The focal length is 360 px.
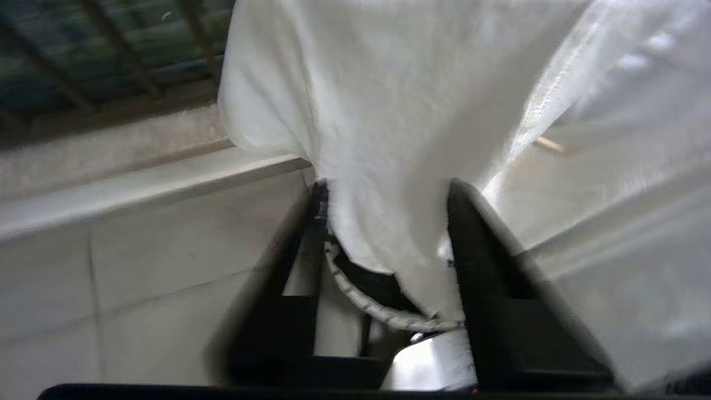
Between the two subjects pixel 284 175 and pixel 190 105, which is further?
pixel 284 175

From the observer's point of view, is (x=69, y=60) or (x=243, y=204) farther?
(x=243, y=204)

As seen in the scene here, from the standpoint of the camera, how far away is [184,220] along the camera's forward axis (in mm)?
1009

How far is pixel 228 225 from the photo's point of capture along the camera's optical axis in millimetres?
1016

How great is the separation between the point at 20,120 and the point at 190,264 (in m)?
0.47

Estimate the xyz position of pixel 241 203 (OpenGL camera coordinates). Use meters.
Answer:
(-0.329, 0.005, -1.041)

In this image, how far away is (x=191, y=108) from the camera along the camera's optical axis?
31.64 inches

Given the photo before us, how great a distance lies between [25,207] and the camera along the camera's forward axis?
2.658ft

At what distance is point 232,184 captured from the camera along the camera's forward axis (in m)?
1.03

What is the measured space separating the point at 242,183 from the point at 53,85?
0.47 meters

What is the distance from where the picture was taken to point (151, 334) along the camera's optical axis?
35.56 inches

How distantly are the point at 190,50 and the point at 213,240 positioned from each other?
1.634 ft

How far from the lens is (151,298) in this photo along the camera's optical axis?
3.059ft

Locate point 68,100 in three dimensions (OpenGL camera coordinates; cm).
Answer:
(-58.1, 21.2, -72.0)

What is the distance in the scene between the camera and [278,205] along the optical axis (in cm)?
104.8

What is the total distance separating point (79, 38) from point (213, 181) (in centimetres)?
43.3
